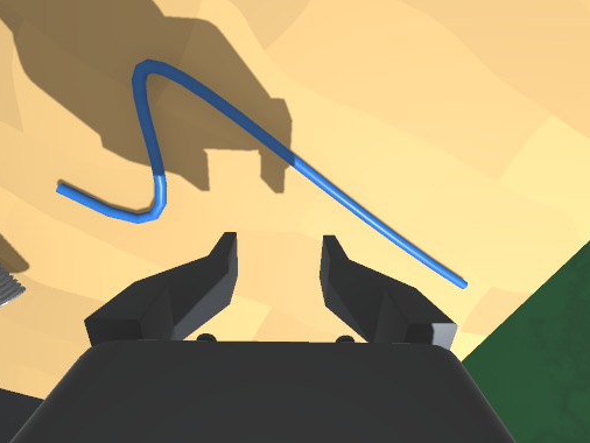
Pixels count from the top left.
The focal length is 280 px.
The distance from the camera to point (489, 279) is 21.9 centimeters.
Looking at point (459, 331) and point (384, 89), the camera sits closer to point (384, 89).
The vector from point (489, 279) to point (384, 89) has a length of 16.8 centimeters.
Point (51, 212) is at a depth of 18.3 centimeters.
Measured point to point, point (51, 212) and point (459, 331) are 32.3 centimeters apart.
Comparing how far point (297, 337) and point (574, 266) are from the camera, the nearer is point (297, 337).
